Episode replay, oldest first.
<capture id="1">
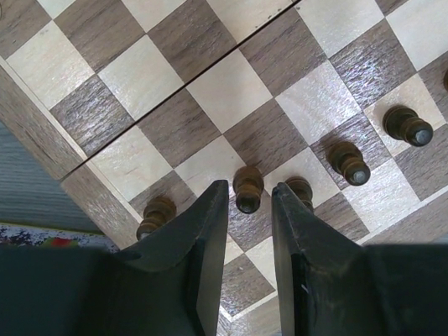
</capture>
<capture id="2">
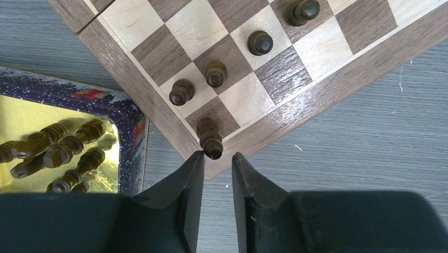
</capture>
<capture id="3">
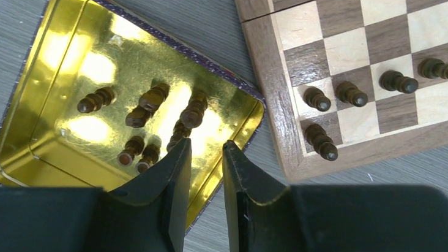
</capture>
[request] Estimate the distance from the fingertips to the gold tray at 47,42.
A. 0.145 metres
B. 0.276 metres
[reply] A
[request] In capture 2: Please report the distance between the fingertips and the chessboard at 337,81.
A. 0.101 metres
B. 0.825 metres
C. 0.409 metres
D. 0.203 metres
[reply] A
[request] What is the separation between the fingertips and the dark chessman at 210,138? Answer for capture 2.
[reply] 0.014 metres
